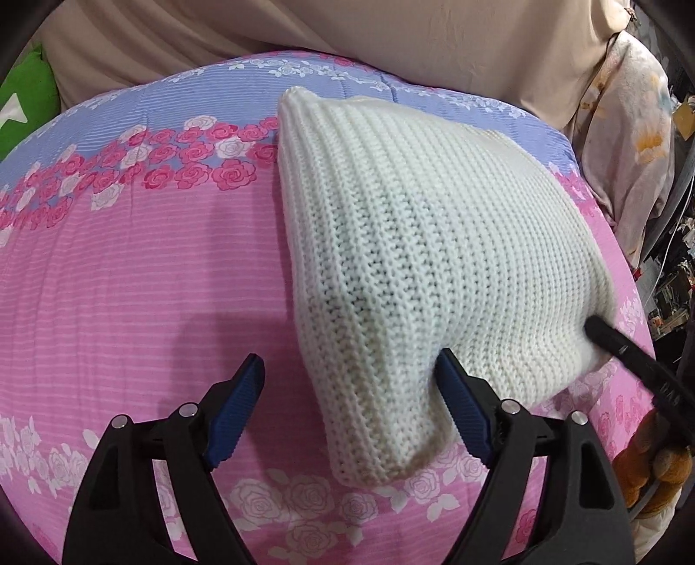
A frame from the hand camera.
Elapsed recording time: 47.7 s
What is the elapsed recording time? The elapsed recording time is 47.7 s.
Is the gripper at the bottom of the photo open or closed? It is open.
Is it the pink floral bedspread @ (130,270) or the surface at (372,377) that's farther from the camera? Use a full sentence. Out of the pink floral bedspread @ (130,270) and the surface at (372,377), the one further from the camera is the pink floral bedspread @ (130,270).
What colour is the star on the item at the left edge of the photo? The star is white.
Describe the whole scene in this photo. A white ribbed knit item lies folded on a pink and blue cloth patterned with roses. Black gripper fingers with blue pads reach in from the bottom, and another dark tool tip comes in from the right. Beige fabric hangs at the back, with a green item on the left and a pale flowered cloth on the right.
